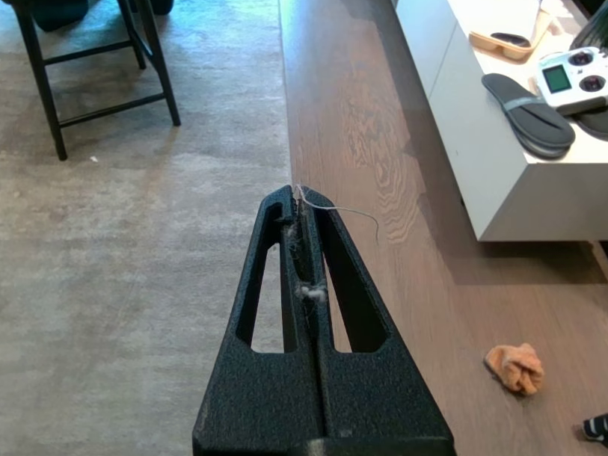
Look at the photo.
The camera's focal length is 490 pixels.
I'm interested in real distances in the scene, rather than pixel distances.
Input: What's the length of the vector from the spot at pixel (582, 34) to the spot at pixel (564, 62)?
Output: About 0.18 m.
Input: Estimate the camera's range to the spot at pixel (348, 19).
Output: About 2.19 m.
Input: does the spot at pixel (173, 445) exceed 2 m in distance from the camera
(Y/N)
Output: N.
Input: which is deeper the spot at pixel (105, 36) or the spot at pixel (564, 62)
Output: The spot at pixel (105, 36).
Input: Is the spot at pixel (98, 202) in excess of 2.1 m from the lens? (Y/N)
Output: N.
